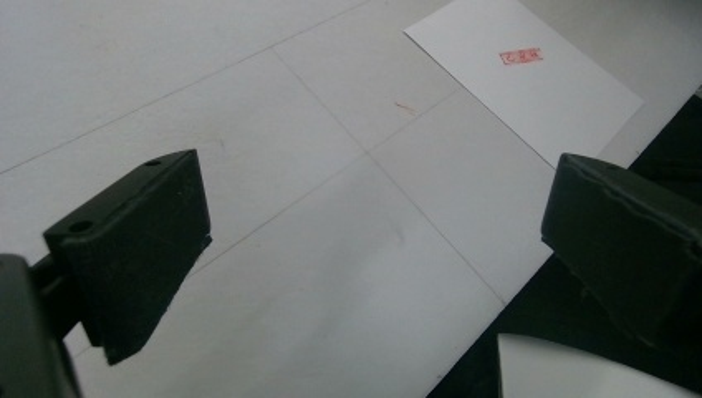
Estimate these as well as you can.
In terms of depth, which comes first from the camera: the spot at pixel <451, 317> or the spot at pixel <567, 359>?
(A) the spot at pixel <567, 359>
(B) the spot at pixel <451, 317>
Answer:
(B) the spot at pixel <451, 317>
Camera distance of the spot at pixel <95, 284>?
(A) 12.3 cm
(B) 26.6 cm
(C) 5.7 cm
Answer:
(C) 5.7 cm
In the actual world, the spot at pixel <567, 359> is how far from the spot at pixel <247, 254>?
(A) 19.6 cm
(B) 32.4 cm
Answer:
(A) 19.6 cm
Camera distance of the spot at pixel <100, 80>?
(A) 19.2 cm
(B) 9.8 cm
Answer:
(A) 19.2 cm
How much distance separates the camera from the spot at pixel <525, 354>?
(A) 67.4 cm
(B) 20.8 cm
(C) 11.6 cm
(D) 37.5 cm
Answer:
(B) 20.8 cm
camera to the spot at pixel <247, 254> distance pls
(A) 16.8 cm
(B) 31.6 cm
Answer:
(A) 16.8 cm
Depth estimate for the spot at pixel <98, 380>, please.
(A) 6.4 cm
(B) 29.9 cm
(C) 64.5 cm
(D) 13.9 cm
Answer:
(D) 13.9 cm
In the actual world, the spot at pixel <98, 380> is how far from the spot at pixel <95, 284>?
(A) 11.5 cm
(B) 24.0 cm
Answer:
(A) 11.5 cm
